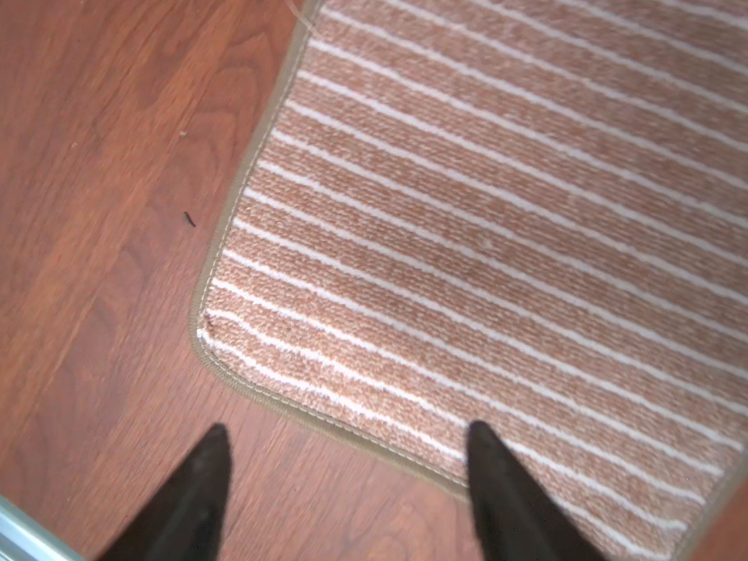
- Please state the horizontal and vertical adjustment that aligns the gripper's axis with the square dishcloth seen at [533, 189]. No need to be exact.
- right 7 cm; up 3 cm
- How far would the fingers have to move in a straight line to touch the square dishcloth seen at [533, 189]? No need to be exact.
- approximately 12 cm
